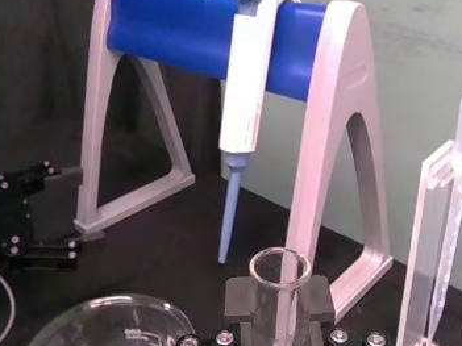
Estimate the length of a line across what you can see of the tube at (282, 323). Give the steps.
Actual size ≈ 1.5 cm
Endpoints: (252, 323), (307, 323)
Apparent size = 307 - 252 = 55 px
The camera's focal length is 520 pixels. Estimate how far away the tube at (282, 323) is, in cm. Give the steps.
Depth = focal length · actual size / apparent size = 520 · 1.5 / 55 = 14.2 cm
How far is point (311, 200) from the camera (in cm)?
37.8
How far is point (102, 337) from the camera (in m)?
0.33
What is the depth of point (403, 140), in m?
0.84
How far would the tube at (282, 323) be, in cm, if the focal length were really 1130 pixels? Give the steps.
Depth = focal length · actual size / apparent size = 1130 · 1.5 / 55 = 30.8 cm
